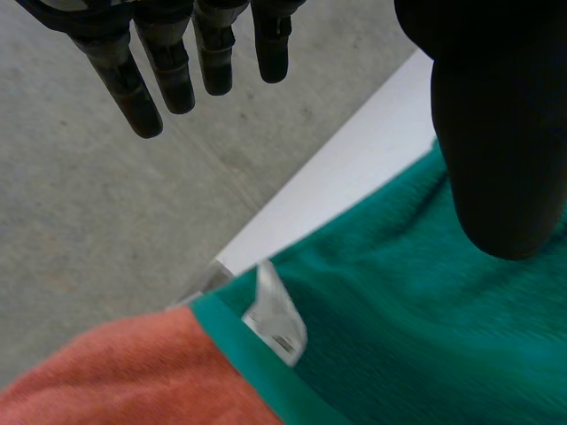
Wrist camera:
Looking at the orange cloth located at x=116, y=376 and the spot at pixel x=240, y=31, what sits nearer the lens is the orange cloth located at x=116, y=376.
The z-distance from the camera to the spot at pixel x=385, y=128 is 53.5 cm.
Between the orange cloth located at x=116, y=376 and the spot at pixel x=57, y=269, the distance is 39.7 cm.
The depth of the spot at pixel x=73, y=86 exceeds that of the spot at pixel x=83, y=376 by 31.6 cm.
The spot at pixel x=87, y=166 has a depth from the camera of 53.4 cm.
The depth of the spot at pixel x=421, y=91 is 56.0 cm.
